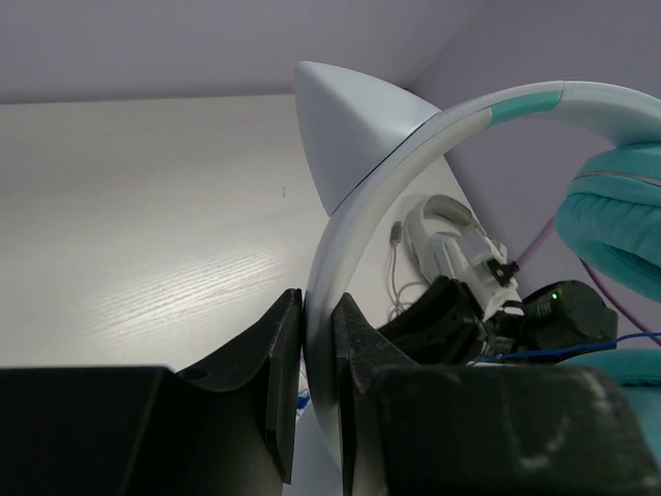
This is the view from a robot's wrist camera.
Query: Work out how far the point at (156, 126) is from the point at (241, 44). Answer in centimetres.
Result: Close to 17.3 cm.
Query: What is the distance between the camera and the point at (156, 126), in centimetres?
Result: The point at (156, 126) sits about 58.4 cm away.
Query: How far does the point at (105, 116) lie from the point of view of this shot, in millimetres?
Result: It's about 550 mm away.
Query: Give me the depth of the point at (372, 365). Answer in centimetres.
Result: Its depth is about 8.0 cm.
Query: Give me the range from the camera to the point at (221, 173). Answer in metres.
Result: Close to 0.611 m.
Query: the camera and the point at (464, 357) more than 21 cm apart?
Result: yes
